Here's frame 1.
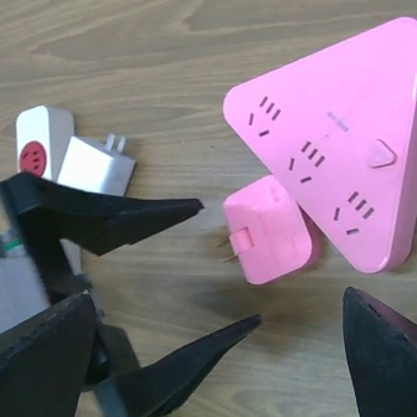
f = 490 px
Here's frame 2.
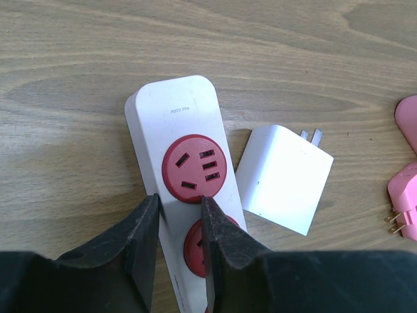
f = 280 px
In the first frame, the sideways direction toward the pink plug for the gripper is right.
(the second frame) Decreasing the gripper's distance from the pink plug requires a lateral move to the right.
